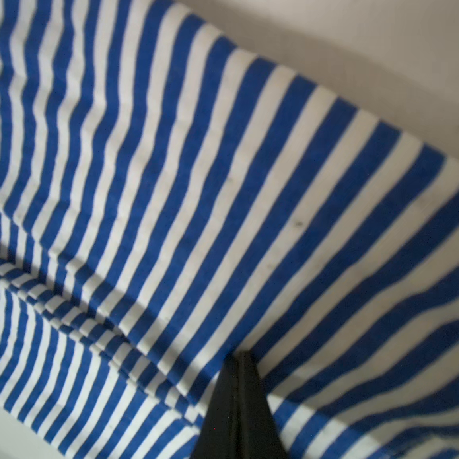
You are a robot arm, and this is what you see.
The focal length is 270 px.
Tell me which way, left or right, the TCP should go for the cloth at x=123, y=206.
left

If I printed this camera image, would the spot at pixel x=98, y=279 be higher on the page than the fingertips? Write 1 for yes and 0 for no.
1

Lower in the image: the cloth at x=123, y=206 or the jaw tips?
the jaw tips

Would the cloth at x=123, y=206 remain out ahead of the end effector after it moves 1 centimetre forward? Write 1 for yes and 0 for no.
1

